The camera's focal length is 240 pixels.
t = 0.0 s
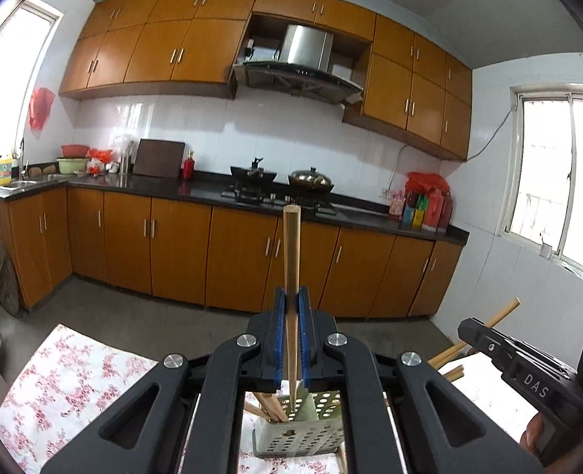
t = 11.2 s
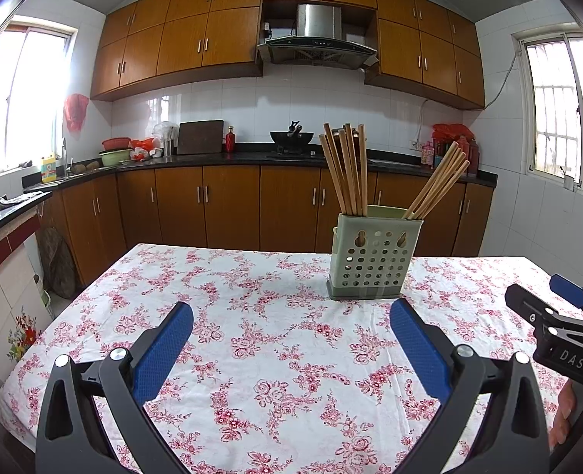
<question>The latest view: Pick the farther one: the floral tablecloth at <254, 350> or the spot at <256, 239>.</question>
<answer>spot at <256, 239></answer>
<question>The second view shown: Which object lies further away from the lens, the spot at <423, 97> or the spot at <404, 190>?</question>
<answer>spot at <423, 97></answer>
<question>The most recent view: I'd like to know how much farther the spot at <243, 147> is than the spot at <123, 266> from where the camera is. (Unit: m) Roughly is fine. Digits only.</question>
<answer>1.4</answer>
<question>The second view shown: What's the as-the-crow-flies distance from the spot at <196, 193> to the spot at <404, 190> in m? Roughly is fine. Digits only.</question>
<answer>1.4</answer>
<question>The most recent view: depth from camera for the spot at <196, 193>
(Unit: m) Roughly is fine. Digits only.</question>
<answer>1.4</answer>
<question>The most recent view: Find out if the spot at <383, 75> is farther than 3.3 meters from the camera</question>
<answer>no</answer>
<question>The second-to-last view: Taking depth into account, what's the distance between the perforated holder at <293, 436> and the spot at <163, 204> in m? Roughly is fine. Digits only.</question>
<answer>1.3</answer>
